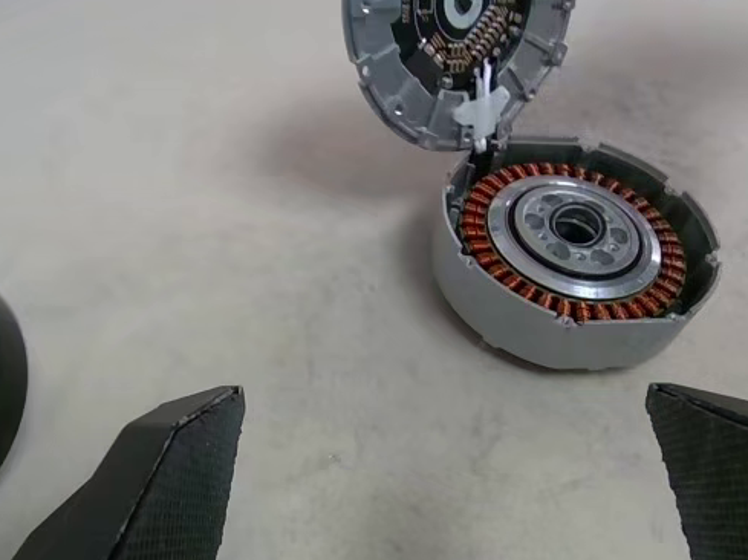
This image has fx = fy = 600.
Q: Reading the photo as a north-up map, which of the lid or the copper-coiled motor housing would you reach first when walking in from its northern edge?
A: The lid
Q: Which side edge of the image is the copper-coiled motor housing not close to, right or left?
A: Left
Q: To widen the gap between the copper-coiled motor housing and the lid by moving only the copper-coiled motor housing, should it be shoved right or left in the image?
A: Right
